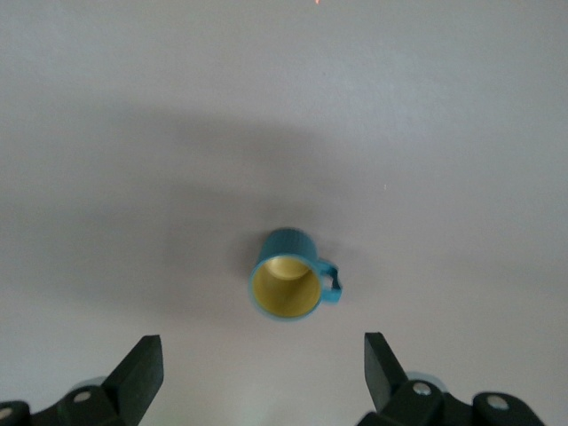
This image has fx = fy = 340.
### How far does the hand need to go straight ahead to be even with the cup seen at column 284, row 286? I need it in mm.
283 mm

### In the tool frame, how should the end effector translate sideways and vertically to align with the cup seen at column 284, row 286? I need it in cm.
right by 1.1 cm, down by 6.8 cm

